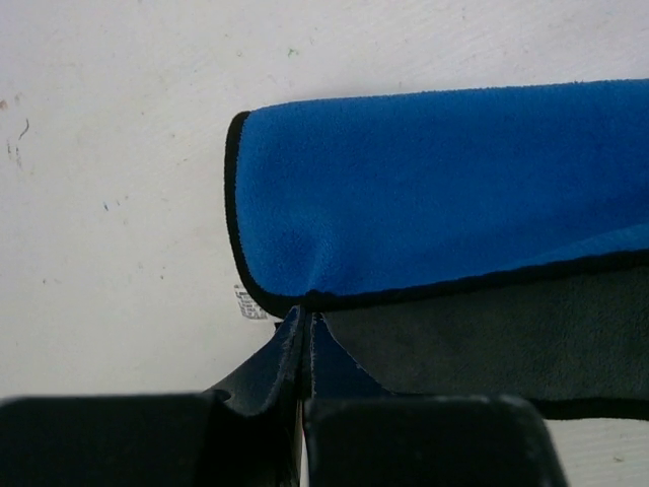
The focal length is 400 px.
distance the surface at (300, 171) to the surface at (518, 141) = 0.097m
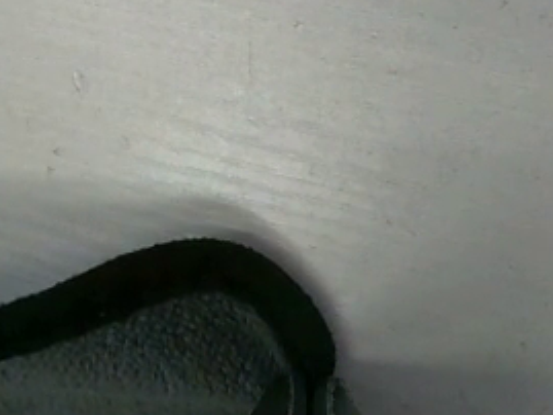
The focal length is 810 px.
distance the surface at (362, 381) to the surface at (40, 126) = 0.077m
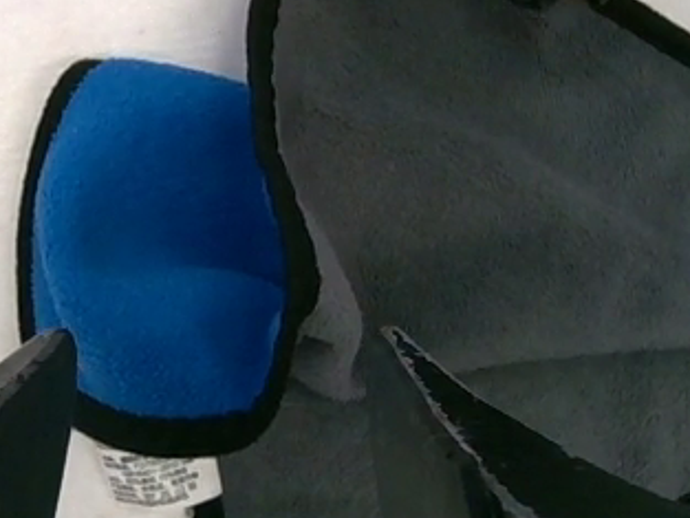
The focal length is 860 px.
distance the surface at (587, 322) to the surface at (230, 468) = 0.121m
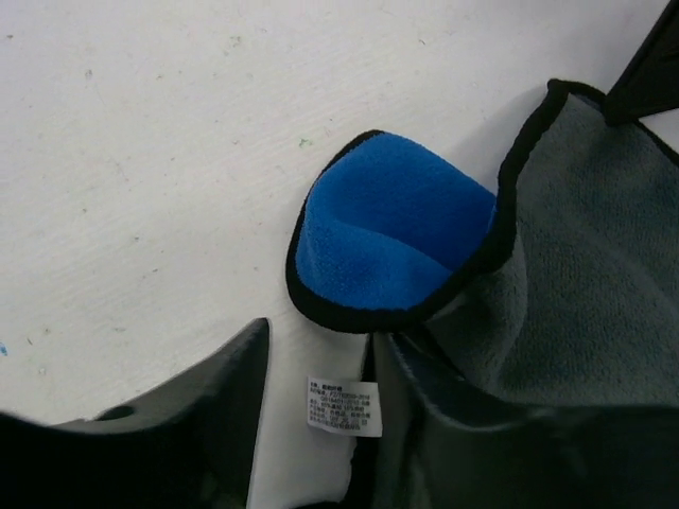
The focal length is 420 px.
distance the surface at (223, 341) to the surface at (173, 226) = 0.058m
